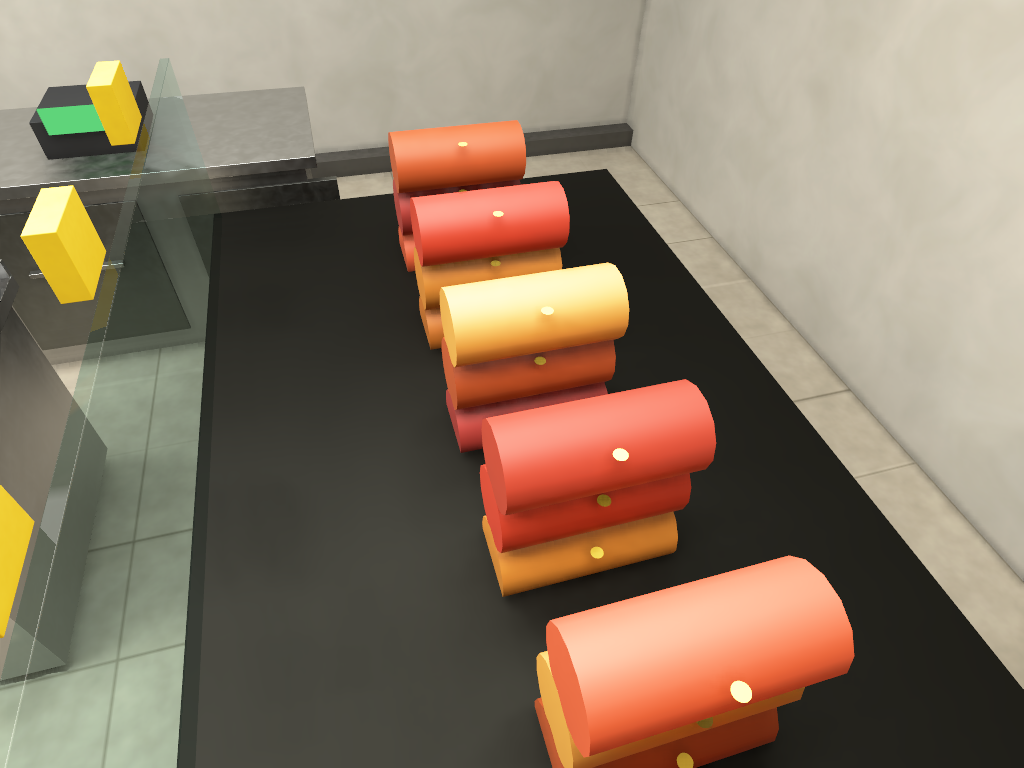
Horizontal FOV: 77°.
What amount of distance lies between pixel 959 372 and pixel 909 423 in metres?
0.351

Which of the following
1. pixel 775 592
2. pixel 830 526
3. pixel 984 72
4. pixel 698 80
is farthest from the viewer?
pixel 698 80

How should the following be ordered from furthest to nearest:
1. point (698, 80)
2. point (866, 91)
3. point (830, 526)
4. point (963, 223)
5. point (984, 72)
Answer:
1. point (698, 80)
2. point (866, 91)
3. point (963, 223)
4. point (984, 72)
5. point (830, 526)

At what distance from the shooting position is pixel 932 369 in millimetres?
2592

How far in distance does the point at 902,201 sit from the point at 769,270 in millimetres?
922

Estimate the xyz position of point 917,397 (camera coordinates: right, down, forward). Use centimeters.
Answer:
(170.4, 5.7, 268.8)

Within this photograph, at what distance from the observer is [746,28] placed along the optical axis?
3312 millimetres

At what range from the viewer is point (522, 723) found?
1.306 meters

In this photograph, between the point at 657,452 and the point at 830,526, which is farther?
the point at 830,526

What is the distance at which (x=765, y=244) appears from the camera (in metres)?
3.477

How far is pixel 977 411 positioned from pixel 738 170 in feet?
5.949

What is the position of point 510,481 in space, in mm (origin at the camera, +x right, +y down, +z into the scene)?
(-3, 182, 1196)

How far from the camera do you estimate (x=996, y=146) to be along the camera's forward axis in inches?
86.01

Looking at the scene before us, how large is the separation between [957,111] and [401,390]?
7.234ft

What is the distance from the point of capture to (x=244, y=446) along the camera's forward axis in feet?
5.849

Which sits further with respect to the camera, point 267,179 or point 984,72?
point 267,179

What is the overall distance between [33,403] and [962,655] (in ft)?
8.963

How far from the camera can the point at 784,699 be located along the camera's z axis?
45.06 inches

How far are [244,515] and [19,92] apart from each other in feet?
11.520

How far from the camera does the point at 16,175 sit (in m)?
2.471

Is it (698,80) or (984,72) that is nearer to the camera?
(984,72)

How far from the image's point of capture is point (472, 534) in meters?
1.609

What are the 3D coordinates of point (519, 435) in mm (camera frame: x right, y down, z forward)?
(14, 98, 1219)
